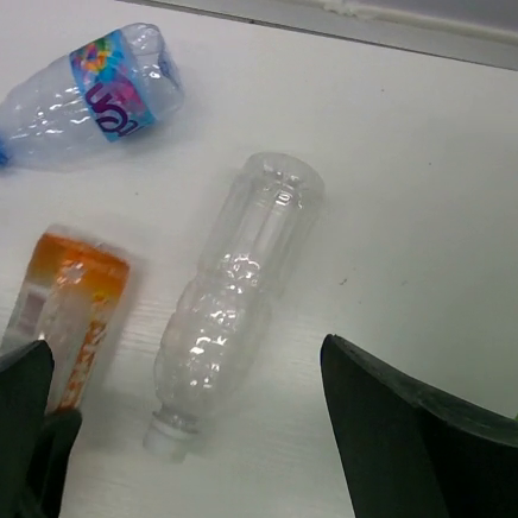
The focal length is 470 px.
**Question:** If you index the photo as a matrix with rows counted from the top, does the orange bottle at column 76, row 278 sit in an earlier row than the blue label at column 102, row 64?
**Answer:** No.

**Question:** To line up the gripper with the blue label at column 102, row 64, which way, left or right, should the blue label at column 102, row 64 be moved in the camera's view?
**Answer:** Right.

